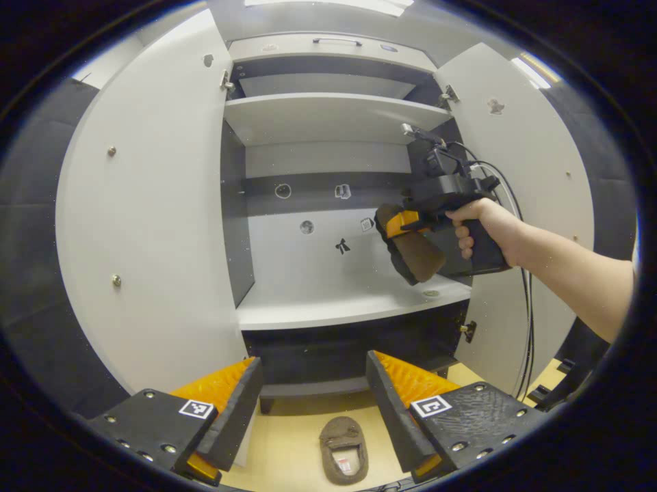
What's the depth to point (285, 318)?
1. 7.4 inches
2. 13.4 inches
2.
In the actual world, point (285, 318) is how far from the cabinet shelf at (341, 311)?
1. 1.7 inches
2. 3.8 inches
2.
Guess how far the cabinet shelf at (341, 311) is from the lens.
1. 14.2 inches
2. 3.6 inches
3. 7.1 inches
1.
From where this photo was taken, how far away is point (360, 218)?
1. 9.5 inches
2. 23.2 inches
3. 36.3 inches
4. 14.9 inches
2.
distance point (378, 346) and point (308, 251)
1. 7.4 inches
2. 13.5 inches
2.
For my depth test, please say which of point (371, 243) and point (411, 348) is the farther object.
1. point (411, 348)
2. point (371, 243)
2.
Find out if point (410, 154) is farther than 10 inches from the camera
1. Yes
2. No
1.
